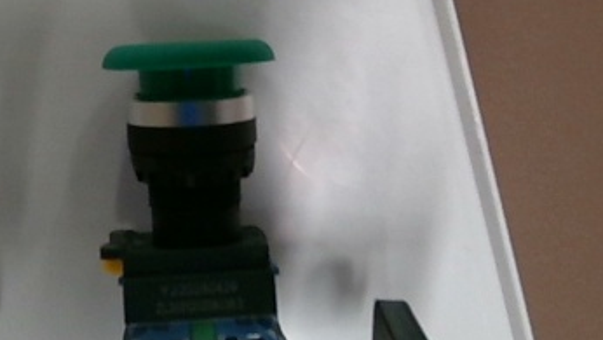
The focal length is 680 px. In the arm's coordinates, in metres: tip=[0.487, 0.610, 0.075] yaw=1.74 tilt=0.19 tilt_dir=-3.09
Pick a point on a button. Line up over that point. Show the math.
Button: pixel (190, 236)
Spot straight below the gripper: (182, 316)
Error right in the image ≈ 0.002 m
Error up in the image ≈ 0.022 m
Image right, in the arm's axes = (cos(yaw), sin(yaw)) = (cos(1.74), sin(1.74)) = (-0.168, 0.986)
Image up, in the arm's axes = (-sin(yaw), cos(yaw)) = (-0.986, -0.168)
Move = error right × image right + error up × image up = 0.002 × (-0.168, 0.986) + 0.022 × (-0.986, -0.168) = (-0.022, -0.002) m
New position = tip + move = (0.487, 0.610) + (-0.022, -0.002) = (0.465, 0.608) m
Length of the move = √((-0.022)² + (-0.002)²) = 0.022 m
Lined up before the move (within 0.02 m)? 0.022 ≥ 0.02, so no
